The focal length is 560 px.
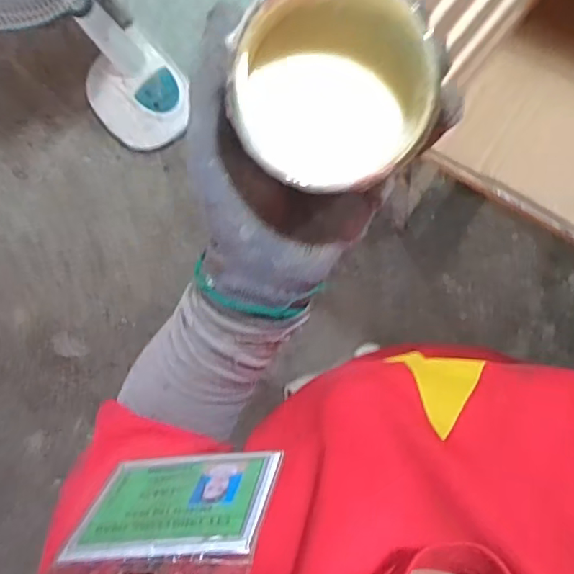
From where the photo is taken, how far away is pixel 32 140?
5.550 ft

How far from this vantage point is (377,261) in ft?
4.757

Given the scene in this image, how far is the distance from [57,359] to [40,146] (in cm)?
63.1

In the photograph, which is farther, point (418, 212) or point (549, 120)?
point (418, 212)

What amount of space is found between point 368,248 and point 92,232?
760 millimetres

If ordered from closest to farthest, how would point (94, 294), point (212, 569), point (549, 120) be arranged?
point (212, 569) < point (549, 120) < point (94, 294)

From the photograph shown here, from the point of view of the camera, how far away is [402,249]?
1443 millimetres

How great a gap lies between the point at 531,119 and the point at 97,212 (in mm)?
1223

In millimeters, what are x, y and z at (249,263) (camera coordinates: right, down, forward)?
(-18, -11, 268)

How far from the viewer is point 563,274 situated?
4.434 ft

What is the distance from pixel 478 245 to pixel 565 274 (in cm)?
21.3

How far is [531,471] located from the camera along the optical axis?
264 mm

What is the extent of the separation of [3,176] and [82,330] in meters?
0.529

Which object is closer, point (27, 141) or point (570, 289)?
point (570, 289)

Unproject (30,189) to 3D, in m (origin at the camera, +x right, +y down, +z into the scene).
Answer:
(-0.750, -0.286, 1.666)

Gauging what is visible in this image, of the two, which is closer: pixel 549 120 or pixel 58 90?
pixel 549 120

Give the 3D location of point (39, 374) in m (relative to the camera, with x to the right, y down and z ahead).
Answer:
(-0.719, 0.255, 1.640)

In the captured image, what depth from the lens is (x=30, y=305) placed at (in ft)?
5.442

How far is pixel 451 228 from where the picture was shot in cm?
142.0

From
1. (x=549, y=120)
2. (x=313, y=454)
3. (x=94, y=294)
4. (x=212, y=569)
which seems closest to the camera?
(x=212, y=569)

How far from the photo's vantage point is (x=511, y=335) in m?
1.374

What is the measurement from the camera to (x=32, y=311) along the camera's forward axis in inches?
65.15

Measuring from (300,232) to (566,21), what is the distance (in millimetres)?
573
